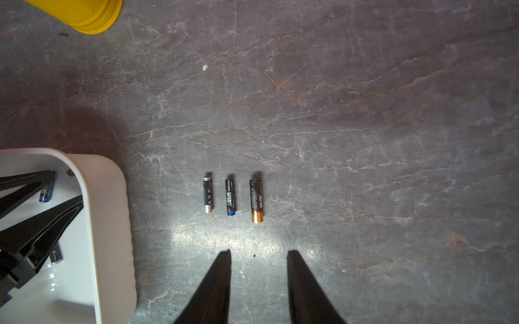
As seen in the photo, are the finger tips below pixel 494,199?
yes
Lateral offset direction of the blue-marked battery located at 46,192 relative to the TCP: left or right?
left
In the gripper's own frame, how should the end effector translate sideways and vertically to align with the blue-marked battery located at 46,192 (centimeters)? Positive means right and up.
[-29.3, -6.4]
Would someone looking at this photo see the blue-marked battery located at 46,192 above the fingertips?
yes
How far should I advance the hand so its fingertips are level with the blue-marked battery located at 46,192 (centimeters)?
14.1
